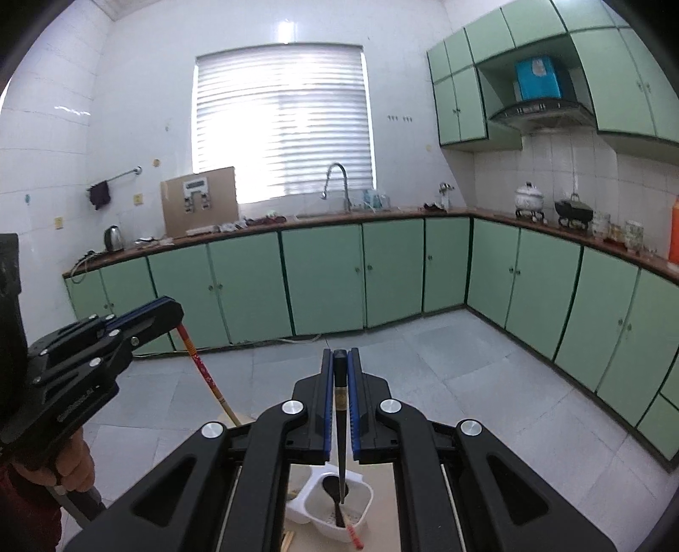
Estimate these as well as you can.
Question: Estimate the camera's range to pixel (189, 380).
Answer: It's about 52.2 inches away.

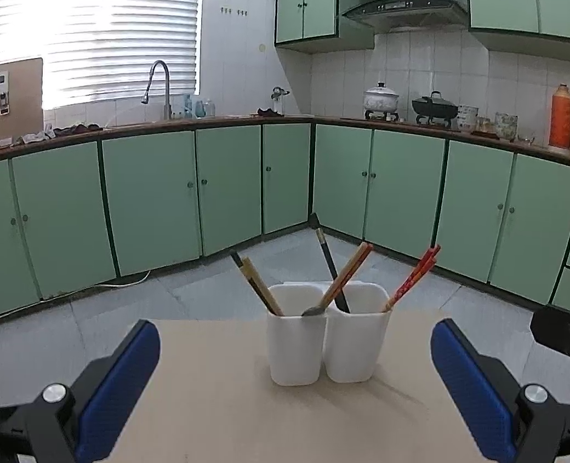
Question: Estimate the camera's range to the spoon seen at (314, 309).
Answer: It's about 14.3 inches away.

